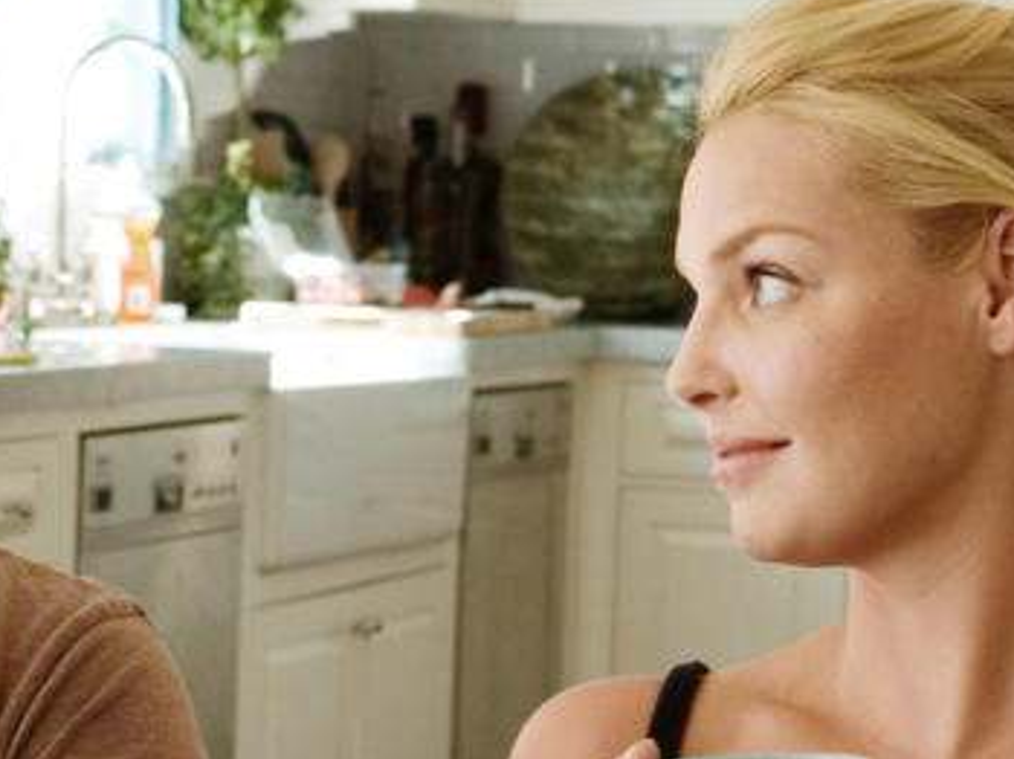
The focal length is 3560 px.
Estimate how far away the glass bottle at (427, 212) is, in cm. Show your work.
Endpoints: (427, 112), (422, 287)
Real size ≈ 32.4 cm
Apparent size = √((427 - 422)² + (287 - 112)²) = 175 px
Depth = focal length × real size / apparent size = 3560 × 32.4 / 175 = 659.1 cm
